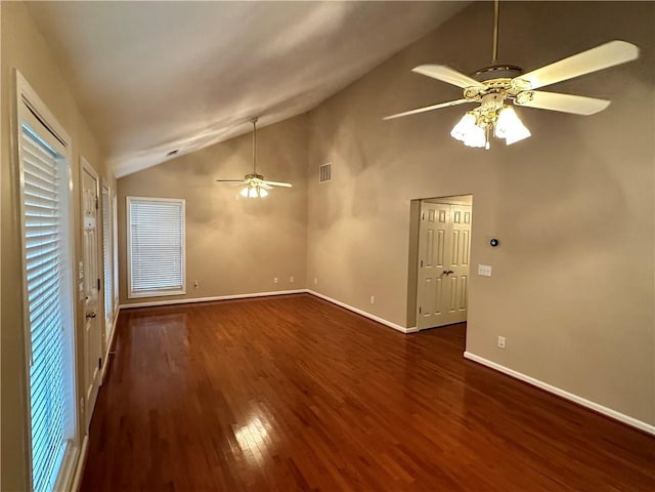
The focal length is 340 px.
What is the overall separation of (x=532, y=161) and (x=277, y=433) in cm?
358

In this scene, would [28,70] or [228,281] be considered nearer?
[28,70]

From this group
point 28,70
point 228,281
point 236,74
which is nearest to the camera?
point 28,70

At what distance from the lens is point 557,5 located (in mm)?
3328

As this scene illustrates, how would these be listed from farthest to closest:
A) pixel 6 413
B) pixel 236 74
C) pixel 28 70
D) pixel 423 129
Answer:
1. pixel 423 129
2. pixel 236 74
3. pixel 28 70
4. pixel 6 413

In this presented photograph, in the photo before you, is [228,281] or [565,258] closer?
[565,258]

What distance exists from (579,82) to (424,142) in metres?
1.92

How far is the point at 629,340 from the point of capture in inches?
115

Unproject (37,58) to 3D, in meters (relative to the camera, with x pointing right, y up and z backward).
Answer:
(-1.19, 0.76, -1.40)

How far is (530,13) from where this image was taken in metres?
3.54

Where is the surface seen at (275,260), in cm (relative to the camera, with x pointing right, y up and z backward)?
(-117, -34, -776)

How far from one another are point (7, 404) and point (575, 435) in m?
3.60

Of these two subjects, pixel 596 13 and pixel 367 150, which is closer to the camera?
pixel 596 13

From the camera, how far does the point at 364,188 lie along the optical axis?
6.03 m

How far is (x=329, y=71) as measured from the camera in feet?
14.4

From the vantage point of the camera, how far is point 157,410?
3.02 meters

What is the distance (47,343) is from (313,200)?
6.34 m

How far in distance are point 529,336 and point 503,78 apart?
2836mm

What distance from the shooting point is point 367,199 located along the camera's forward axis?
597 centimetres

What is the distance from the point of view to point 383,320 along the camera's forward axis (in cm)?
572

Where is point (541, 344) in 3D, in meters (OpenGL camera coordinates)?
(2.23, -1.03, -3.55)

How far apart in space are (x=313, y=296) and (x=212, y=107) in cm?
523

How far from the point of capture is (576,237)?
3240mm
